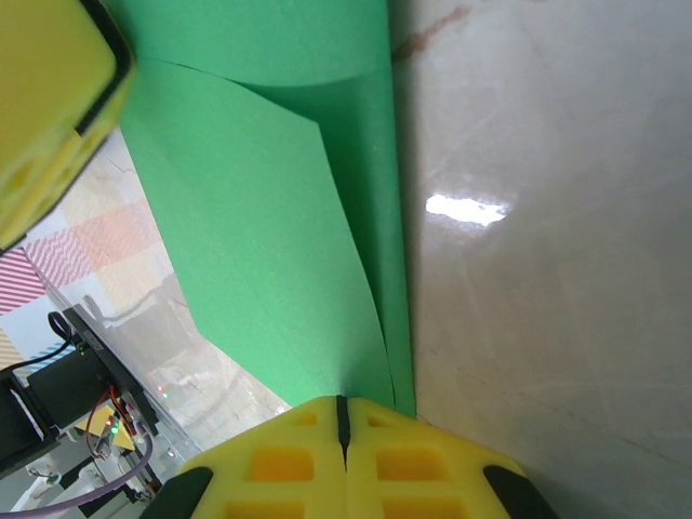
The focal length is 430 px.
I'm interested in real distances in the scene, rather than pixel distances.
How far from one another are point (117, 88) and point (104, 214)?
10.1cm

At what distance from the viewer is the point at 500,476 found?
5.9cm

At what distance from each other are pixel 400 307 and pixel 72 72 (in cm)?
6.6

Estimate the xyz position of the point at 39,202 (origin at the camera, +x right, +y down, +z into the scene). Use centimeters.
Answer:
(-7.0, -1.4, 9.8)

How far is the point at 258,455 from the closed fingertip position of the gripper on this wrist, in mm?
28

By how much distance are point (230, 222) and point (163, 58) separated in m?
0.034

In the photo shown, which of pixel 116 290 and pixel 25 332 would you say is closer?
pixel 116 290

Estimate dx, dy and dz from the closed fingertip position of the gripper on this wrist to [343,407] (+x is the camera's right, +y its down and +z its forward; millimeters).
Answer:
(-1, -6, -10)

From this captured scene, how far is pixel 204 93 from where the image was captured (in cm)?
7.4

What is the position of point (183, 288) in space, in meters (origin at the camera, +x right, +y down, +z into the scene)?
(-0.052, 0.009, 0.140)

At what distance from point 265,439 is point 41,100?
66mm

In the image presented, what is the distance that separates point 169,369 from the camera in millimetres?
232

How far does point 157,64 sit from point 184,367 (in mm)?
155

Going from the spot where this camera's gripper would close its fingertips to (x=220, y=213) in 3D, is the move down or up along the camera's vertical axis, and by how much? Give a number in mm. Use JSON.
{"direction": "up", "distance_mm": 46}

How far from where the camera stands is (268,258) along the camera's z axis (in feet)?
0.287

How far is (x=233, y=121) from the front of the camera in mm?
72

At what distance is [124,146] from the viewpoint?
0.385 feet

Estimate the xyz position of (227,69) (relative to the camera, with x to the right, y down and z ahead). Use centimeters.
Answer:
(-1.8, -3.0, 6.6)

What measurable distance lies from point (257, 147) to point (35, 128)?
1.39 inches

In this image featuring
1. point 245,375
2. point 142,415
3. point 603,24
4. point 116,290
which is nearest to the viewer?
point 603,24

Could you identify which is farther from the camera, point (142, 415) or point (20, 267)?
point (20, 267)

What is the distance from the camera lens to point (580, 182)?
39 mm

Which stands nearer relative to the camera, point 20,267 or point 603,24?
point 603,24

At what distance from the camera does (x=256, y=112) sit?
66 mm

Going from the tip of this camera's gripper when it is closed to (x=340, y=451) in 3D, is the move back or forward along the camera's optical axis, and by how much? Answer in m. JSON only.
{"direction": "back", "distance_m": 0.026}

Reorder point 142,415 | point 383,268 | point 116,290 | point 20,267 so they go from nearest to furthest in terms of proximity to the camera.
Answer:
point 383,268, point 116,290, point 142,415, point 20,267

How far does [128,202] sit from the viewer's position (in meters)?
0.140
